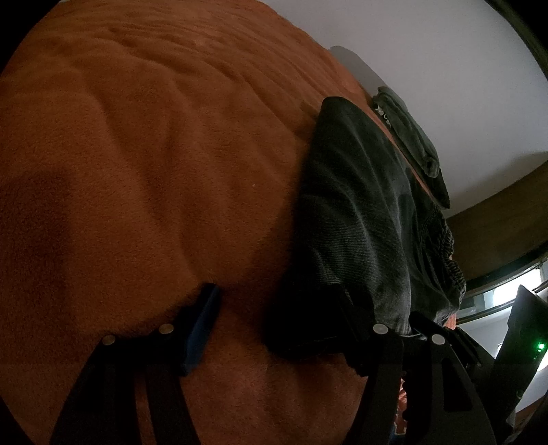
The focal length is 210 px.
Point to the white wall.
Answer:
(445, 68)

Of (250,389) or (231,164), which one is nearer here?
(250,389)

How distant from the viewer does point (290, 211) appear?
145 mm

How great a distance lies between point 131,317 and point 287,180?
5.34 inches

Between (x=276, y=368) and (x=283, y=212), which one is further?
(x=283, y=212)

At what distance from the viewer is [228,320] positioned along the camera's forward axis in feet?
0.33

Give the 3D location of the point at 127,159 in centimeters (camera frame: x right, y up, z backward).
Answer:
(-8.5, 4.3, -9.6)

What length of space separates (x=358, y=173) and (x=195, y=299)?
147 millimetres

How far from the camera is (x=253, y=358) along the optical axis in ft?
0.32

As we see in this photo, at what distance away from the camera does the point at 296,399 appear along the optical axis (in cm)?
9.4

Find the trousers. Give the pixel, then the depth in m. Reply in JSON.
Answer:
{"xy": [360, 205], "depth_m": 0.147}

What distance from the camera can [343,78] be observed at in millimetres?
531

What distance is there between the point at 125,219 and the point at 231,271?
63 mm

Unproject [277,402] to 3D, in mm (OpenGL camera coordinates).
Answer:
(2, -95, -89)

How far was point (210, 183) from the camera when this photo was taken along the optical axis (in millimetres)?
121

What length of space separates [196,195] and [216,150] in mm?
41

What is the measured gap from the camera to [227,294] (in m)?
0.10

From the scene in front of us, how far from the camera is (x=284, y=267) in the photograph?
12.7 cm
